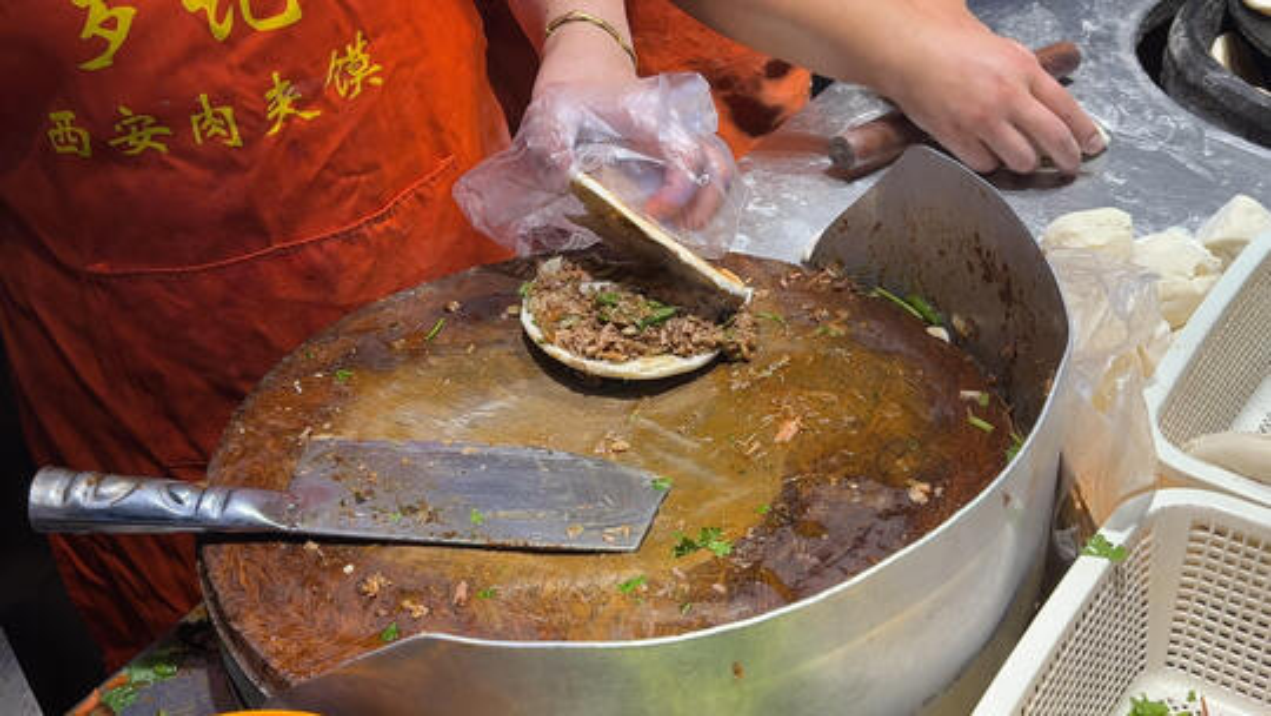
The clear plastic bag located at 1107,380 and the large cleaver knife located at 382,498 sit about 0.373 metres from each other.
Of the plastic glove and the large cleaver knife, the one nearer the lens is the large cleaver knife.
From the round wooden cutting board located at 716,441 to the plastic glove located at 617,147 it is 0.244 metres.
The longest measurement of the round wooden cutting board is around 0.419 metres.
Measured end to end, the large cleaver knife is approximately 0.311 metres.
